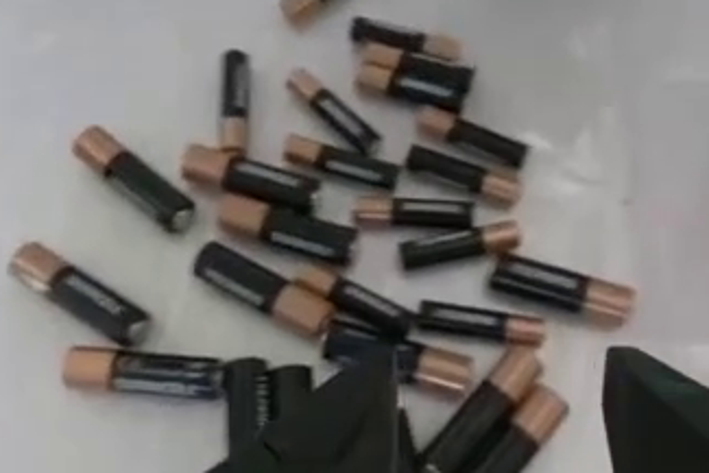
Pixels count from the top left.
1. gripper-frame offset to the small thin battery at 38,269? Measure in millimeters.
141 mm left, 26 mm down, 120 mm forward
